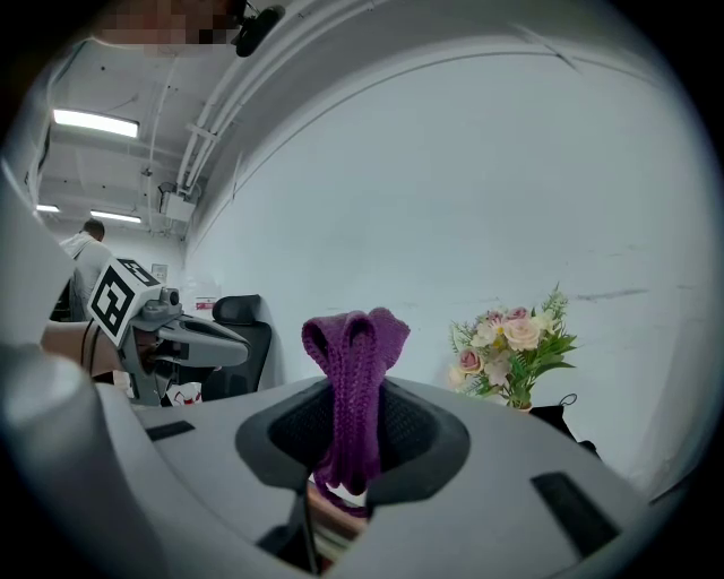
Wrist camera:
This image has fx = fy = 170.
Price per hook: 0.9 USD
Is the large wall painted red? No, it's white
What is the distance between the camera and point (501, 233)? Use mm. About 329 mm.
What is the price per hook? The price per hook is 0.9 USD.
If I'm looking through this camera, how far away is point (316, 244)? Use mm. I'd estimate 644 mm.
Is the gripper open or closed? Closed on an item
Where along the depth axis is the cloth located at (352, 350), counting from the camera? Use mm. It's about 90 mm away.
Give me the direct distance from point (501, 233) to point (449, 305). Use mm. 220 mm
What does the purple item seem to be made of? It seems to be made of knitted or woven fabric.
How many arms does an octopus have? Eight
